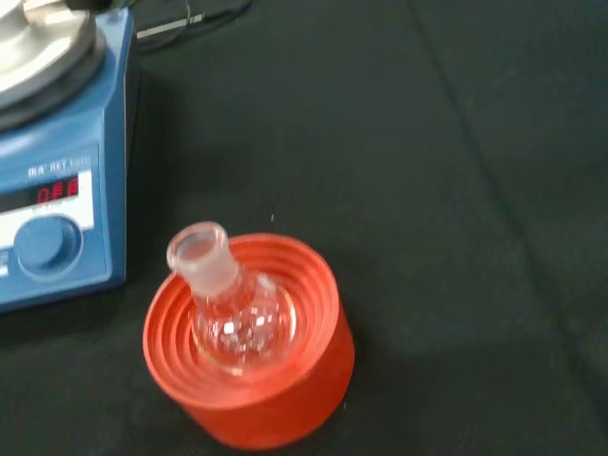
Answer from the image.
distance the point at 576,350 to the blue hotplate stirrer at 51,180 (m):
0.313
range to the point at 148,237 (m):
0.385
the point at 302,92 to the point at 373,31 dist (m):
0.091
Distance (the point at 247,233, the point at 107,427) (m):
0.137
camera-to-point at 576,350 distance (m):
0.280
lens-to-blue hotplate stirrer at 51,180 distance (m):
0.365
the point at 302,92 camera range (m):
0.456
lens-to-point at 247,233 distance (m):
0.371
